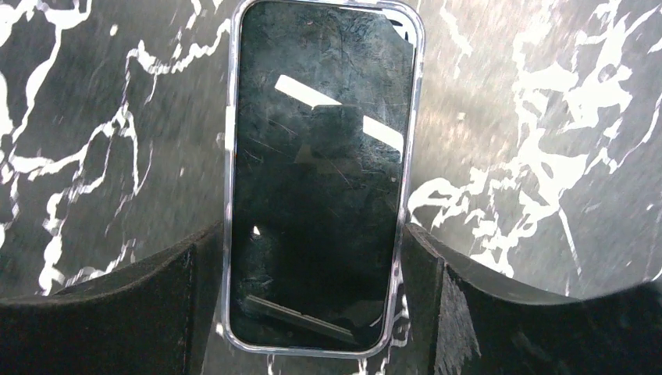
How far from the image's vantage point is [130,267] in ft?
0.306

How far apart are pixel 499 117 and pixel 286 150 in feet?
0.295

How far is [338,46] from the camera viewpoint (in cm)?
13.9

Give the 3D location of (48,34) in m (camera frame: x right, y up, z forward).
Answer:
(-0.131, 0.072, 0.155)

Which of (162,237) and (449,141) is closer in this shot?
(449,141)

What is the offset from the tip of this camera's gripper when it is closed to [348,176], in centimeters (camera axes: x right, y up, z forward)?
(1.5, 2.4, -0.4)

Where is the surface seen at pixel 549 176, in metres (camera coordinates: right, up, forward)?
(0.092, 0.006, 0.142)

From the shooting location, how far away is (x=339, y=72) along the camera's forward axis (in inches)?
5.52

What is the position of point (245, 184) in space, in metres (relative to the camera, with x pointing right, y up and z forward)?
(-0.037, 0.003, 0.146)

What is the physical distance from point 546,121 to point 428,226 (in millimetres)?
65

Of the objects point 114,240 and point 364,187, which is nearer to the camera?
point 364,187

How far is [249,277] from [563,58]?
0.159m

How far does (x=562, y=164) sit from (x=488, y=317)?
0.348ft

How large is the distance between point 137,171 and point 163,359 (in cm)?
10.5

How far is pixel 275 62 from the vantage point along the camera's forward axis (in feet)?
0.461

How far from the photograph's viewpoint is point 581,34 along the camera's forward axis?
5.18 inches

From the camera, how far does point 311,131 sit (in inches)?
5.64

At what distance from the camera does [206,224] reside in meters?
0.163

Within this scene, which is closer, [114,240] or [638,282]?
[638,282]

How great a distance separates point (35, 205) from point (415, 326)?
0.635 feet

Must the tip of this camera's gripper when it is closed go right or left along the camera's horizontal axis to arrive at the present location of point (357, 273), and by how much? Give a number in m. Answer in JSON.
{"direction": "right", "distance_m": 0.019}

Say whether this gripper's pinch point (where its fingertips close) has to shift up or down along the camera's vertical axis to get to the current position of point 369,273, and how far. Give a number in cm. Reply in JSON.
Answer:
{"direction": "down", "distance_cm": 1.9}

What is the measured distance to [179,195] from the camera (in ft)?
0.531

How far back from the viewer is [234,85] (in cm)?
14.2

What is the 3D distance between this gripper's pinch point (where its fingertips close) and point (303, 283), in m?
0.024
